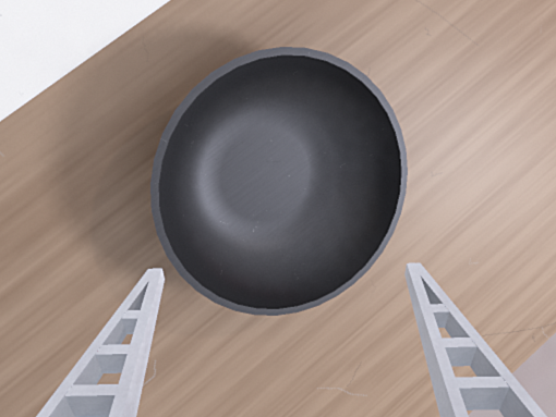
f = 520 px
Question: From the camera's point of view, which is nearer: the point at (497, 265) or the bowl at (278, 181)? Tell me briefly.
Answer: The bowl at (278, 181), it seems.

Question: Which one is closer up, the point at (493, 38) or the point at (184, 28)? Answer in a sentence.
Answer: The point at (184, 28) is nearer.

Question: Along the viewing direction, how far away is the point at (196, 233)? [centimeters] Answer in a sentence.
Answer: I'd say 22.4cm.

Question: Tell me the distance between the camera and the point at (203, 216). [centimeters] Tell me briefly.
Answer: Roughly 22.9cm.

Question: Find the depth of the point at (287, 101). [centimeters] Tell me briefly.
Answer: Looks like 22.9cm.

